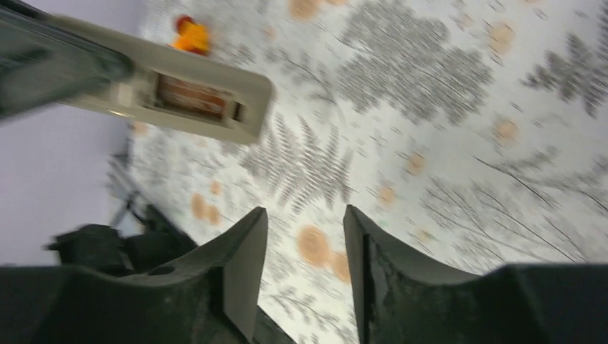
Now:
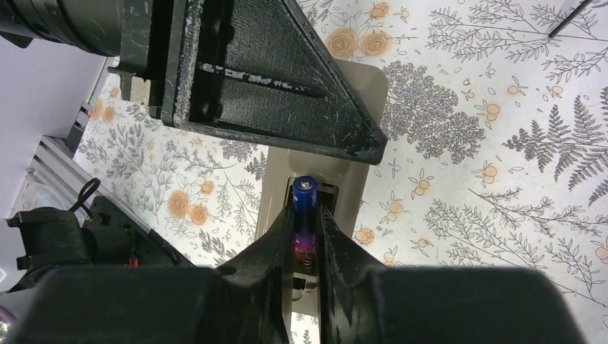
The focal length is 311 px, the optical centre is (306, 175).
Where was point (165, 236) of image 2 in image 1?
[194, 238]
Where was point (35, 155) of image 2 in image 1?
[110, 174]
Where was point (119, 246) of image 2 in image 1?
[158, 250]
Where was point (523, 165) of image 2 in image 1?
[560, 112]
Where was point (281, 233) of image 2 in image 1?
on the gripper
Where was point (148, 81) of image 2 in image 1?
moved
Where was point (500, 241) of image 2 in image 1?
[532, 231]
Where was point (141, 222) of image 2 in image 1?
[177, 226]
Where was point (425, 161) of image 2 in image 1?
[416, 129]
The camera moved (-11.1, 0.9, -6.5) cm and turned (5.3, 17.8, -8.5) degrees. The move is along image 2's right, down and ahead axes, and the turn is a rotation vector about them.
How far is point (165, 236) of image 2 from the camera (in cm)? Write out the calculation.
Match in image 1: (194, 238)
Lens distortion: small
Corrected for the turn = (194, 238) rotated by (-5.3, -17.8, 8.5) degrees = (49, 255)
Parallax in x = 49 - 165 = -116 px
Pixels from centre = 49 - 306 = -257 px
Depth = (focal length * move right - pixels from centre * move ahead) / parallax = (311 * (-11.1) - (-257) * (-6.5)) / (-116) = (-3452.1 - 1670.5) / (-116) = -5122.6 / (-116) = 44.2 cm
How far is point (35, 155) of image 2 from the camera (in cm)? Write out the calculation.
Match in image 1: (110, 174)
Lens distortion: small
Corrected for the turn = (110, 174) rotated by (-5.3, -17.8, 8.5) degrees = (-63, 160)
Parallax in x = -63 - 35 = -98 px
Pixels from centre = -63 - 306 = -369 px
Depth = (focal length * move right - pixels from centre * move ahead) / parallax = (311 * (-11.1) - (-369) * (-6.5)) / (-98) = (-3452.1 - 2398.5) / (-98) = -5850.6 / (-98) = 59.7 cm
